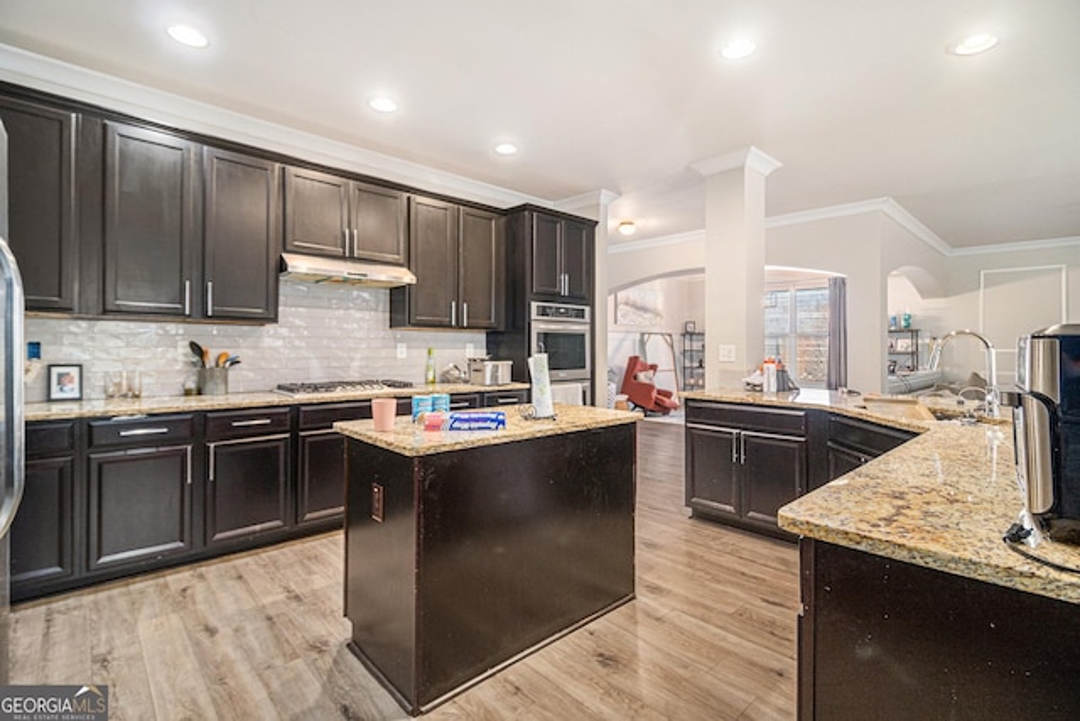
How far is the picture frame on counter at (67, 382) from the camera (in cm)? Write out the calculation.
Endpoints: (65, 363), (65, 401)
Real span ≈ 20.9 cm
Apparent span = 401 − 363 = 38 px
Focal length ≈ 510 px
Depth = focal length × real span ÷ apparent span = 510 × 20.9 ÷ 38 = 280.5 cm
